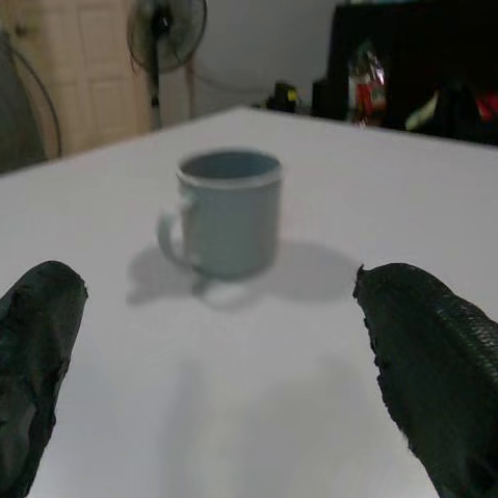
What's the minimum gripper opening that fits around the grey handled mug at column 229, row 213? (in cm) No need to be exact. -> 8
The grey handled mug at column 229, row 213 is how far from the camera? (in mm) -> 303
